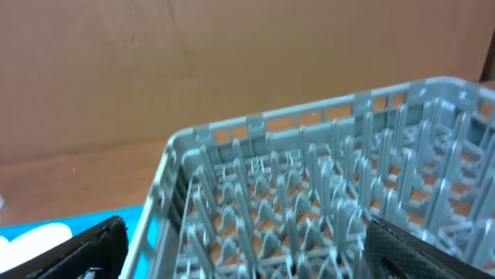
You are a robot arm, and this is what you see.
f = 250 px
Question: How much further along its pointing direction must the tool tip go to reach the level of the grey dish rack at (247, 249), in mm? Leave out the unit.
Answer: 129

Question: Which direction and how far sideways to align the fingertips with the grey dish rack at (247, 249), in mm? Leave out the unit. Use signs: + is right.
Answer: 2

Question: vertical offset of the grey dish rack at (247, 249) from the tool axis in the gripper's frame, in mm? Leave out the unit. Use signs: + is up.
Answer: -155

